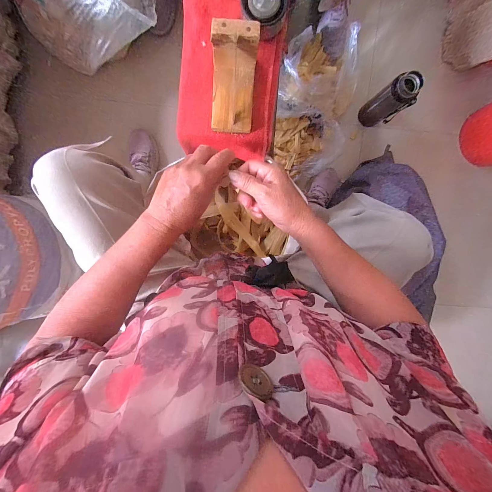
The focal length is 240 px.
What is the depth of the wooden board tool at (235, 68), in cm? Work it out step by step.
Edges: (237, 19), (230, 133)
Physical span parallel to the image plane ≈ 15.4 cm
Apparent span = √((237 − 230)² + (133 − 19)²) = 114 px
Depth = focal length × physical span / apparent span = 240 × 15.4 / 114 = 32.4 cm
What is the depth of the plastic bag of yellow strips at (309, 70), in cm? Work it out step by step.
Edges: (339, 4), (331, 119)
Physical span parallel to the image plane ≈ 32.6 cm
Apparent span = √((339 − 331)² + (119 − 4)²) = 115 px
Depth = focal length × physical span / apparent span = 240 × 32.6 / 115 = 68.0 cm
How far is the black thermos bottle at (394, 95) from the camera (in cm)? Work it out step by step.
Edges: (362, 126), (422, 75)
Physical span parallel to the image plane ≈ 22.2 cm
Apparent span = √((422 − 362)² + (126 − 75)²) = 79 px
Depth = focal length × physical span / apparent span = 240 × 22.2 / 79 = 67.4 cm
